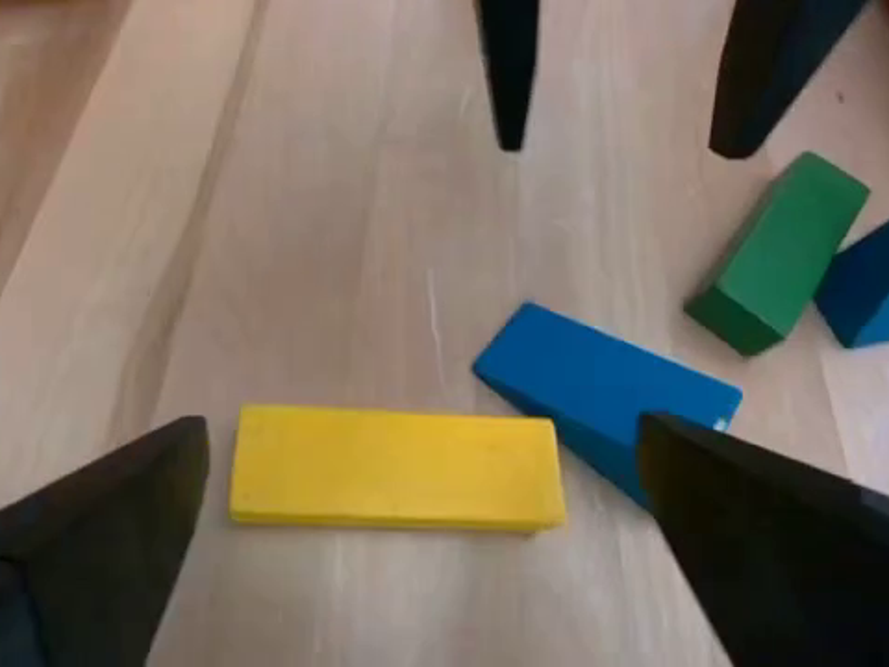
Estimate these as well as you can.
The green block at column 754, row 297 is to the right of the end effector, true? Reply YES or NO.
YES
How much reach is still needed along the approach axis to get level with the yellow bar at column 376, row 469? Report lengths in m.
0.019 metres
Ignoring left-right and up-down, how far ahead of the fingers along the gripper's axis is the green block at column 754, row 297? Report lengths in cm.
6.6 centimetres
